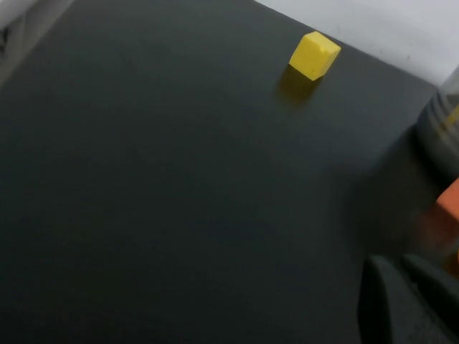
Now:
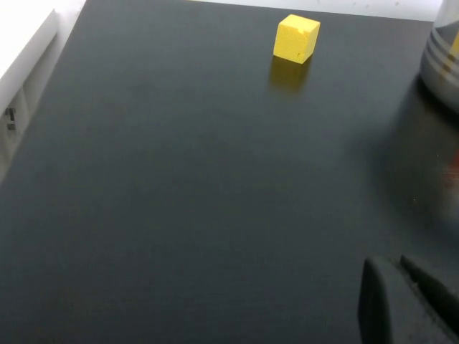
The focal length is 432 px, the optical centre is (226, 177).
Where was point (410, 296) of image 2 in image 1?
on the gripper
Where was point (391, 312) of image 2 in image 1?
on the gripper
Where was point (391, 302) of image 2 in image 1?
on the gripper
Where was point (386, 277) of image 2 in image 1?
on the gripper
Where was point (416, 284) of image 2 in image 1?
on the gripper
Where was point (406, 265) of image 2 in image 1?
on the gripper
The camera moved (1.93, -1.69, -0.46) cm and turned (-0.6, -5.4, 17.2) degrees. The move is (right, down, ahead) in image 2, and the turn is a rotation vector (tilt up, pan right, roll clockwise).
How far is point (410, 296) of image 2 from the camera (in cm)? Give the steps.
Match in image 1: it moves with the camera, so can't triangulate
Depth ~ 8.8 cm
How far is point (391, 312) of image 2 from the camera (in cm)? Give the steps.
Match in image 1: it moves with the camera, so can't triangulate
Depth ~ 8.3 cm
